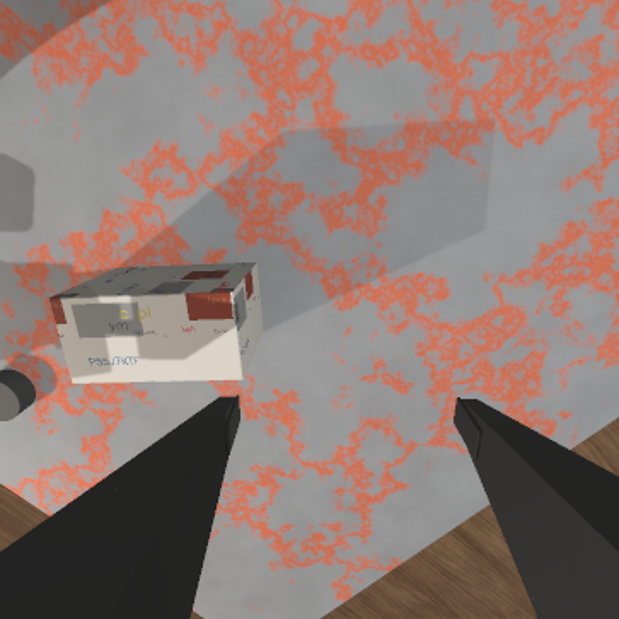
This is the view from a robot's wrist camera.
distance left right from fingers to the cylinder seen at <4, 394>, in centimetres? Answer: left by 29.0 cm
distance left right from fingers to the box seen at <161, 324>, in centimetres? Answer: left by 10.9 cm
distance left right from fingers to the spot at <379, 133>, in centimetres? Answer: right by 3.6 cm
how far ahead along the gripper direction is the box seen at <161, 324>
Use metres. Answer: 0.151 m
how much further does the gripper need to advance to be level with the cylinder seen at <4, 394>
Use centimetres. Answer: 23.3 cm
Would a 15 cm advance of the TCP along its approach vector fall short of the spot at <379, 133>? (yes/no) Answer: yes
